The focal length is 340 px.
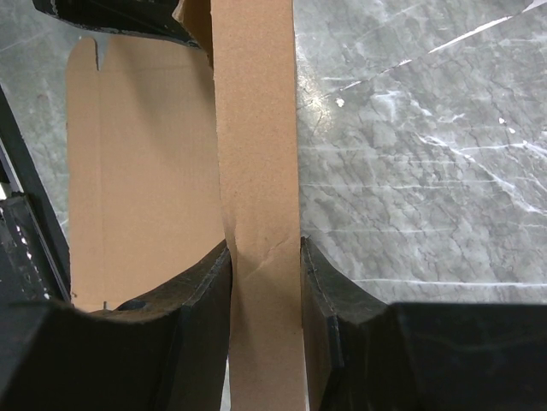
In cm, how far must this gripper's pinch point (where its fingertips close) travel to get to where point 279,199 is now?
3.2

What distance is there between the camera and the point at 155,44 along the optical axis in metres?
0.264

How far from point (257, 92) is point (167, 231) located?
7.16 inches

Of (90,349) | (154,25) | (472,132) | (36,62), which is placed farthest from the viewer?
(36,62)

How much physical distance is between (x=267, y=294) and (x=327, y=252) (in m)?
0.147

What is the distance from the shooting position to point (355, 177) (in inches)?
10.30

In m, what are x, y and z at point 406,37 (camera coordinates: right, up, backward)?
(0.096, 0.125, -0.252)

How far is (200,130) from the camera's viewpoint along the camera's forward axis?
0.264 metres

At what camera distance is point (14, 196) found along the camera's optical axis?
0.940 feet

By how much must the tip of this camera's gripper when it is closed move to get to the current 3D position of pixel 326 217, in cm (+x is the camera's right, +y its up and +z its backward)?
(4.2, 0.8, -11.6)

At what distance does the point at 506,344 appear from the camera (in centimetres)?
3.1

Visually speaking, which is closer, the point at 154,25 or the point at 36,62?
the point at 154,25

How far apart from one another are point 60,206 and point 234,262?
234 millimetres

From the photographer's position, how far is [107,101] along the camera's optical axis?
0.889 ft

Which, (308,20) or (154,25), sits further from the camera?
(308,20)

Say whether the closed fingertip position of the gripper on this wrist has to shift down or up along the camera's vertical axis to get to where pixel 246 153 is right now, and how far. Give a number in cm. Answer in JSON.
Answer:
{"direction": "up", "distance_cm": 3.6}

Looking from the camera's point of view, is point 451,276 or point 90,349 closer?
point 90,349

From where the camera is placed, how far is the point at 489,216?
0.838 feet

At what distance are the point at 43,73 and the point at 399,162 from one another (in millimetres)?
300

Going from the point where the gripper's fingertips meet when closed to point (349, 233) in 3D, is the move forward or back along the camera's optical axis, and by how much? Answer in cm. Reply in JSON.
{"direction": "forward", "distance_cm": 11.5}

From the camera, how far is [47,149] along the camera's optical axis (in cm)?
28.1

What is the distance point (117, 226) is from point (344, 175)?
189 mm

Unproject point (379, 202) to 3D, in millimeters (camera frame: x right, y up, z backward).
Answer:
(77, 1, -261)

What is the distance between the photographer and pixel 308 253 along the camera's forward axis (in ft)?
0.395

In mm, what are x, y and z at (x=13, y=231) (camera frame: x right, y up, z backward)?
(-229, -24, -286)

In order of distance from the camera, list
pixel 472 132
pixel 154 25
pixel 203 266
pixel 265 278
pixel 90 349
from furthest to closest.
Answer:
1. pixel 472 132
2. pixel 154 25
3. pixel 265 278
4. pixel 203 266
5. pixel 90 349

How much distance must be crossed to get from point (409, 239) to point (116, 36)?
28.3 centimetres
